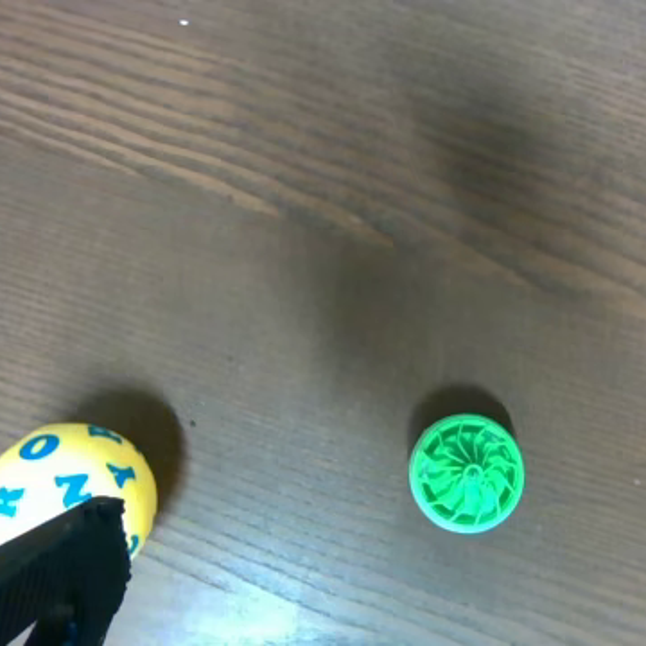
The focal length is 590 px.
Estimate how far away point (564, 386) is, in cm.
29.6
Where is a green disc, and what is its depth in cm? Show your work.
Location: (467, 467)
Edges: (466, 415), (466, 532)
Size in the image = 532 - 415 = 117 px
Actual size: about 5.1 cm
Depth = focal length * actual size / size in the image = 590 * 5.1 / 117 = 25.7 cm
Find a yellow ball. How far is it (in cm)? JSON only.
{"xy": [72, 463], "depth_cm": 21.9}
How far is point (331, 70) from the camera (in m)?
0.320
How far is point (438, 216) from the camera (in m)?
0.308
